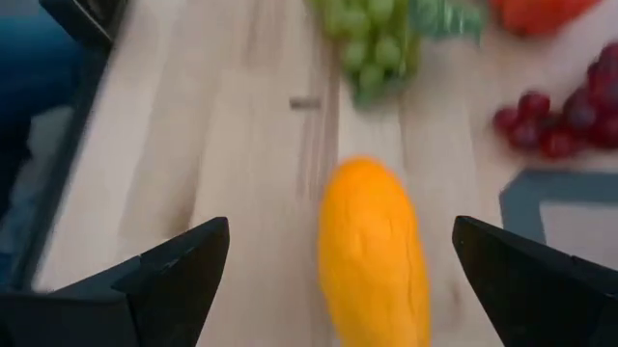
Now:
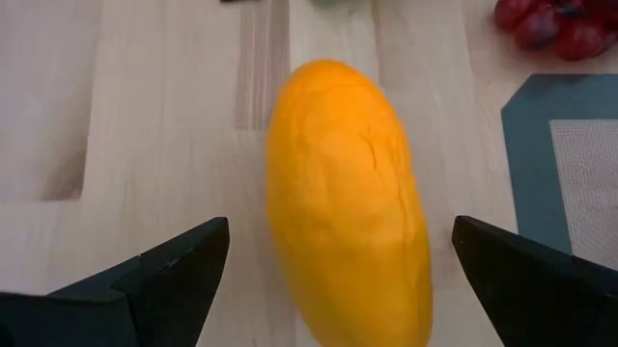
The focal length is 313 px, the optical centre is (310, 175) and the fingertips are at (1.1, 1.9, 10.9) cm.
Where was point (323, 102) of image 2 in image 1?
[360, 190]
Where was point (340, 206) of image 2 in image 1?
[368, 259]
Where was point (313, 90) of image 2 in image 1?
[353, 181]
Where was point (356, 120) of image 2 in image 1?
[382, 203]
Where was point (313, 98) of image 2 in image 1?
[353, 187]
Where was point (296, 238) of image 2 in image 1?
[338, 280]
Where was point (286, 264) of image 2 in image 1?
[330, 296]
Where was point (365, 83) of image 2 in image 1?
[389, 178]
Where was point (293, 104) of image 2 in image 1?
[340, 190]
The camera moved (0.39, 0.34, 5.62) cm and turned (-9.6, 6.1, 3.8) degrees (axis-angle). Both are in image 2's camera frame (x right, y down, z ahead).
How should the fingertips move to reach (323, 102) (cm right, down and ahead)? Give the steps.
Match in image 1: (360, 190)
Lens distortion: small
Without the rotation = (360, 190) rotated by (9.6, -6.1, -3.8) degrees = (326, 135)
Parallax in y = 135 − 102 = 33 px
Pixels from centre = 135 − 175 = -40 px
Depth = (focal length × move down − pixels from centre × move ahead) ÷ parallax = (313 × 0.34 − (-40) × 5.62) ÷ 33 = (106.42 − (-224.8)) ÷ 33 = 331.22 ÷ 33 = 10.0 cm
Right of the camera = (x − centre x) × depth ÷ focal length = (323 − 310) × 10.0 ÷ 313 = 0.4 cm
Down from the camera = (y − centre y) × depth ÷ focal length = (102 − 175) × 10.0 ÷ 313 = -2.3 cm
From the fingertips = (right, down, depth) − fingertips = (0.4, -2.3, 10.0) − (1.1, 1.9, 10.9) = (-0.7, -4.2, -0.9) cm
Between the fingers? no
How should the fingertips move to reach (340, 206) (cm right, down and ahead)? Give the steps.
Match in image 1: (368, 259)
Lens distortion: small
Without the rotation = (368, 259) rotated by (9.6, -6.1, -3.8) degrees = (336, 201)
Parallax in y = 201 − 206 = -5 px, too small to triangulate
Estimated depth ≈ 8.6 cm
Right of the camera = (x − centre x) × depth ÷ focal length = (340 − 310) × 8.6 ÷ 313 = 0.8 cm
Down from the camera = (y − centre y) × depth ÷ focal length = (206 − 175) × 8.6 ÷ 313 = 0.9 cm
From the fingertips = (right, down, depth) − fingertips = (0.8, 0.9, 8.6) − (1.1, 1.9, 10.9) = (-0.3, -1.0, -2.3) cm
Between the fingers? maybe
